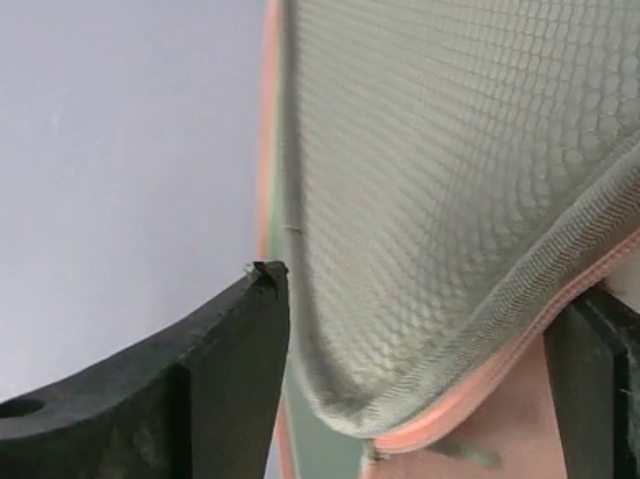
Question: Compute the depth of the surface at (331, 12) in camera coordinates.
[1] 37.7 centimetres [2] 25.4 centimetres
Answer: 2

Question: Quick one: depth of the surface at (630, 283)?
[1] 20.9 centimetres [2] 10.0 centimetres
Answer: 1

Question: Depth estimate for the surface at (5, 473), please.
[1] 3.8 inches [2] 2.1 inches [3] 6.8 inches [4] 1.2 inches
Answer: 2

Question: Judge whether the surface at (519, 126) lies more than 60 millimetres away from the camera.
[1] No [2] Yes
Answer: 2

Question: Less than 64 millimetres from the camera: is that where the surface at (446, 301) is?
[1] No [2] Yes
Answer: 1

